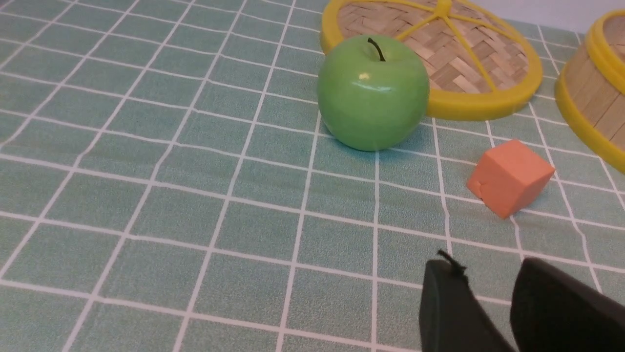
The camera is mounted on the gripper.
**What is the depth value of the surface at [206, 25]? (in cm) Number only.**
42.7

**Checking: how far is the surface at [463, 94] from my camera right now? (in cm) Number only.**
37.6

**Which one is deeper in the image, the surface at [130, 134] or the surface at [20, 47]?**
surface at [20, 47]

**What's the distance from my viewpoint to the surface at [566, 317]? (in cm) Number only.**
9.2

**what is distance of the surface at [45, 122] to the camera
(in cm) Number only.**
30.0

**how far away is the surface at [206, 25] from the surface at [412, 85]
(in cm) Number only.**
22.9

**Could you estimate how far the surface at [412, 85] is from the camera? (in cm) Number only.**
30.0

